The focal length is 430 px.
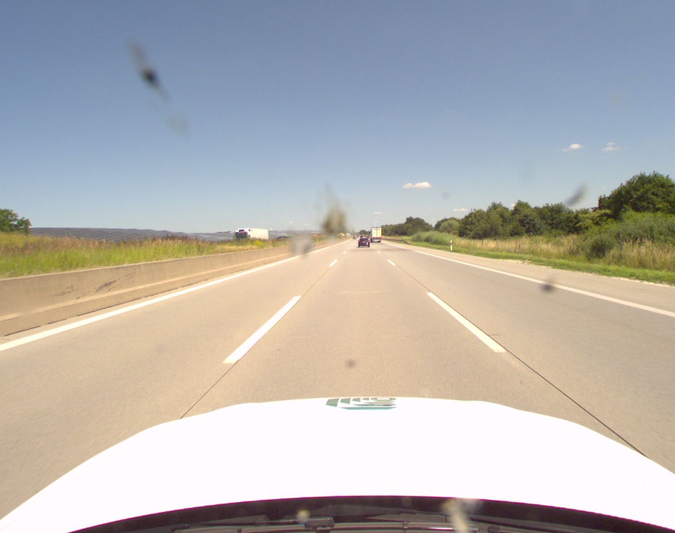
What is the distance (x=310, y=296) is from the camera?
444 inches

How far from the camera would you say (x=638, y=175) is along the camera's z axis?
197 feet

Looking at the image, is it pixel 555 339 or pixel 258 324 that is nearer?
pixel 555 339

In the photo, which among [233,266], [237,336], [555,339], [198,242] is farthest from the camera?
[233,266]

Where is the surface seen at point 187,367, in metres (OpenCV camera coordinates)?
(-1.80, 1.18, 5.39)

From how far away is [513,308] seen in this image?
29.0ft

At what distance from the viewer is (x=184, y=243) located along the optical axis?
1578 centimetres

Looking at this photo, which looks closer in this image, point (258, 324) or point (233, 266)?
point (258, 324)

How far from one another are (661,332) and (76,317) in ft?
34.3

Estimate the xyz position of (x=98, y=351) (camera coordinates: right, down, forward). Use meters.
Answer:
(-3.30, 1.14, 6.22)

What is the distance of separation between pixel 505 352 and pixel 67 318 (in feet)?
27.0

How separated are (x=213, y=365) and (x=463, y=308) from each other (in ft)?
18.1

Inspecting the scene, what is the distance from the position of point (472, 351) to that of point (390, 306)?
3778mm

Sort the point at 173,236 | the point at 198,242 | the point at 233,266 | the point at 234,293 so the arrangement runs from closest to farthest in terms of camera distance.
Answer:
the point at 234,293
the point at 173,236
the point at 198,242
the point at 233,266

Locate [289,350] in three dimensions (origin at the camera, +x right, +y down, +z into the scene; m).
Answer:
(-0.64, 1.12, 6.03)

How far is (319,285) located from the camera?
13880 millimetres

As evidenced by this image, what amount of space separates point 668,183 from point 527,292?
190 ft

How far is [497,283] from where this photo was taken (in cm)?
1353

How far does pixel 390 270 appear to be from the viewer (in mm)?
19197

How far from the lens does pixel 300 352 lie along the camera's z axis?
6013 mm

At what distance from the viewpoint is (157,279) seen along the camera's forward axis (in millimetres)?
12943

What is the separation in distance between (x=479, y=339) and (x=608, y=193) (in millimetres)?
75699
